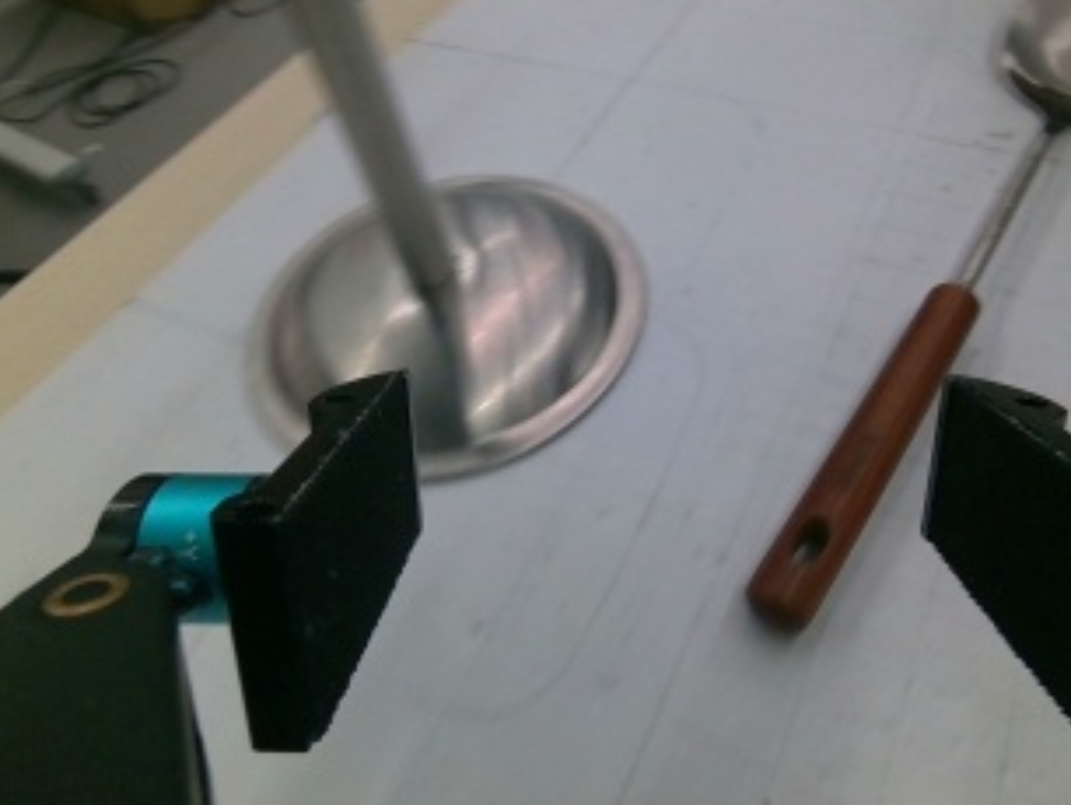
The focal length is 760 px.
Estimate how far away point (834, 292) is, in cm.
27.3
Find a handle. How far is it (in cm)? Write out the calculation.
Location: (806, 554)
Opposite edges: (840, 436), (891, 467)
Size in the image = √((891 - 840)² + (467 - 436)²) = 60 px
True size ≈ 1.6 cm
Depth = focal length × true size / size in the image = 760 × 1.6 / 60 = 20.3 cm
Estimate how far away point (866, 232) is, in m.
0.289
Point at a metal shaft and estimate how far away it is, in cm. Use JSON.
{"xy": [411, 194], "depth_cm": 23.8}
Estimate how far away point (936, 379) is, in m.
0.226
